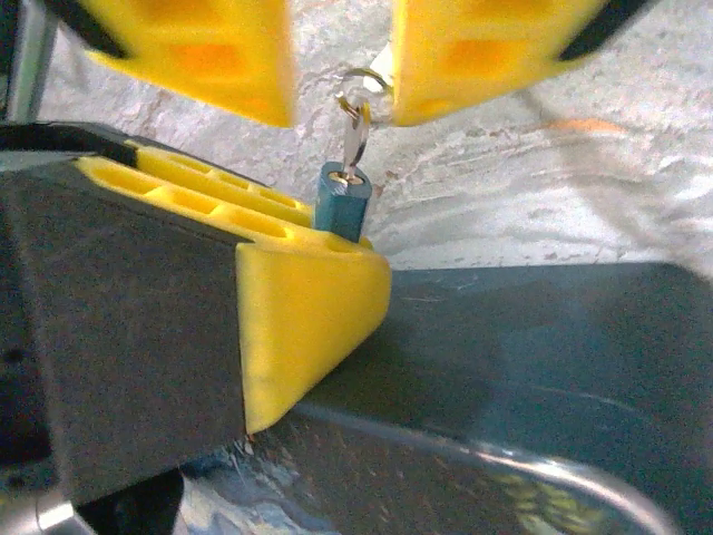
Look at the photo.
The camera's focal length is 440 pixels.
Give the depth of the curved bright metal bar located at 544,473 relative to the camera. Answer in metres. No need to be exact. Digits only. 0.06
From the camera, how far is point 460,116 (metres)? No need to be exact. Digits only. 0.12
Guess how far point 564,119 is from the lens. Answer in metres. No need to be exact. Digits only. 0.10
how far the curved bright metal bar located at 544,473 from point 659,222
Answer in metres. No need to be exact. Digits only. 0.07
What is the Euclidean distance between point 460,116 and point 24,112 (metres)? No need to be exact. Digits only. 0.36
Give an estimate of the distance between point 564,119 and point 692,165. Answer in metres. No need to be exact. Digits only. 0.03
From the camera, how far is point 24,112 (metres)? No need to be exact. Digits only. 0.33
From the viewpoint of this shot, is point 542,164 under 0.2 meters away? yes
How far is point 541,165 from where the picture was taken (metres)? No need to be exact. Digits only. 0.11
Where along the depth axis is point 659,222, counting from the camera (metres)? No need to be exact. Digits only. 0.10
